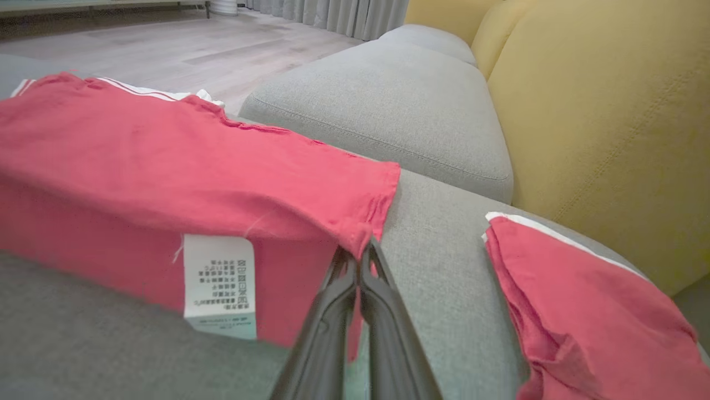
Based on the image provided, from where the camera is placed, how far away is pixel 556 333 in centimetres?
14.2

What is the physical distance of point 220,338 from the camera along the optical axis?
0.141 m

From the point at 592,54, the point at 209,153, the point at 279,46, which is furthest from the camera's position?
the point at 279,46

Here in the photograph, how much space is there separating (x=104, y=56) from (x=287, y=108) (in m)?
1.615

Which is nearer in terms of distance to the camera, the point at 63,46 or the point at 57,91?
the point at 57,91

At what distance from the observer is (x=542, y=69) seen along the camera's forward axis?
661mm

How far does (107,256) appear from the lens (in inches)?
5.82

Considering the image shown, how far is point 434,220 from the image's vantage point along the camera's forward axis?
0.261m

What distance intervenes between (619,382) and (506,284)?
0.077m

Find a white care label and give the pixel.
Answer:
(219,283)

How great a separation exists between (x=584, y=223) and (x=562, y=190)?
0.201 ft

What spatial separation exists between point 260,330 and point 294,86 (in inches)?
20.10

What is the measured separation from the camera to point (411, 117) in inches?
20.27

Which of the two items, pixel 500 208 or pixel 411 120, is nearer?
pixel 500 208

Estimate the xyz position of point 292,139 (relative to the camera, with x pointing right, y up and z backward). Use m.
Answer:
(-0.072, 0.096, -0.315)

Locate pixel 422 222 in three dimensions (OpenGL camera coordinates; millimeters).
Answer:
(62, 0, -252)

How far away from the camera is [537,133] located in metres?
0.561

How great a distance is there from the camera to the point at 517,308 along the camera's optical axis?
174 millimetres
